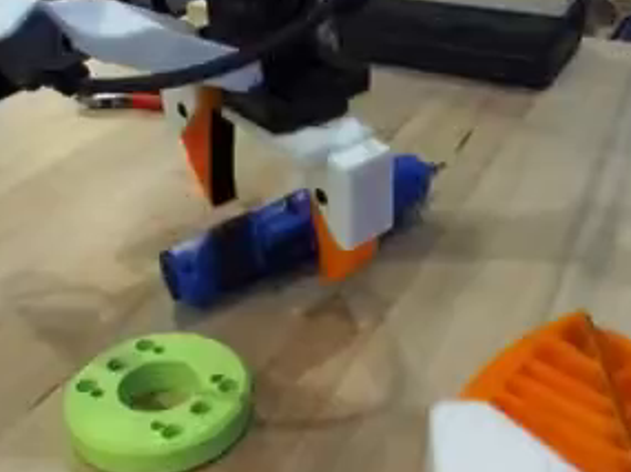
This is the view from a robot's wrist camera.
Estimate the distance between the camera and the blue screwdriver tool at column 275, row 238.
0.491 m.
